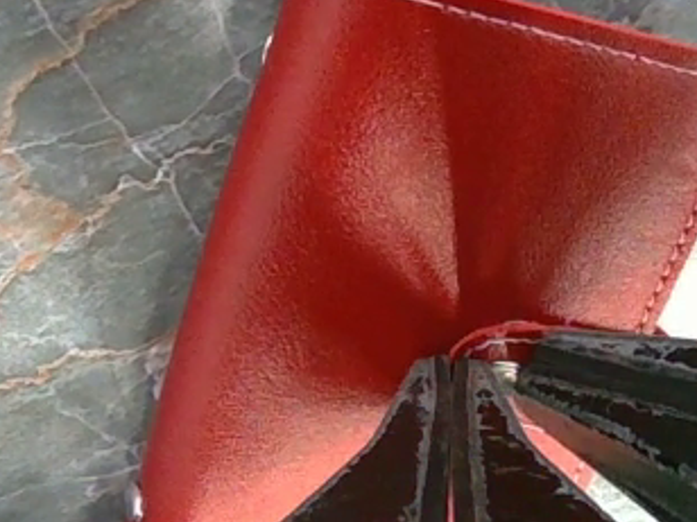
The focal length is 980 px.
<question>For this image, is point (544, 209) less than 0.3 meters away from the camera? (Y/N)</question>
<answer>Y.</answer>
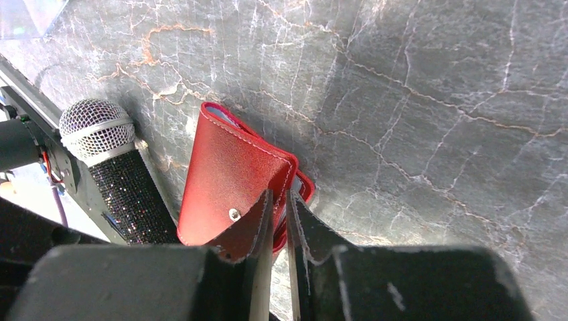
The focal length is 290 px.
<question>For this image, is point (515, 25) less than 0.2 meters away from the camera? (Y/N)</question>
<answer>Y.</answer>
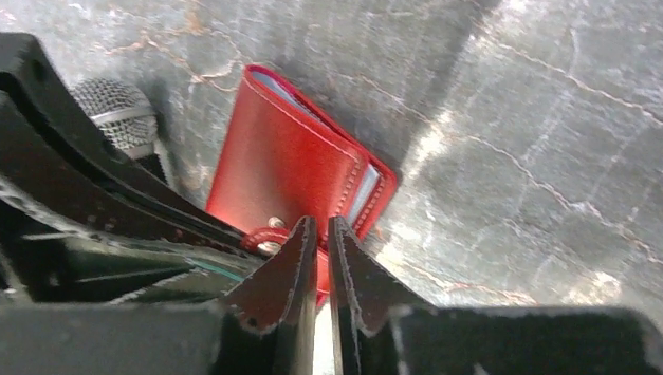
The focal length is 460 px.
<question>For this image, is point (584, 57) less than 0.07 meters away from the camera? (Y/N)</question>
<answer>N.</answer>
